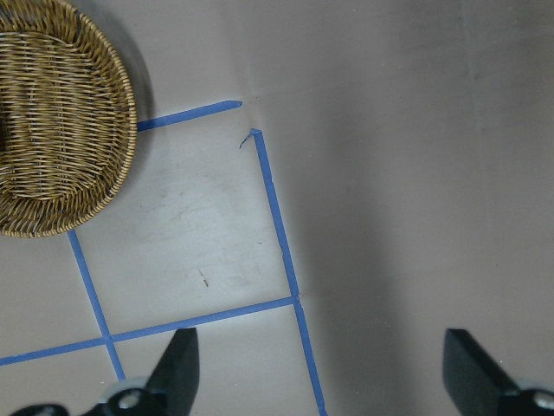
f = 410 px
The basket located at (61, 131) appears at a camera distance of 17 in.
Comparing how far the point at (24, 364) and the point at (9, 63) are from the camera, the farther is the point at (24, 364).
Between the basket located at (61, 131) and the point at (121, 104), the distance is 3 in.
Of the point at (137, 317) and the point at (121, 104), the shallower in depth is the point at (121, 104).
The z-distance from the camera to the point at (354, 161) is 18 in.
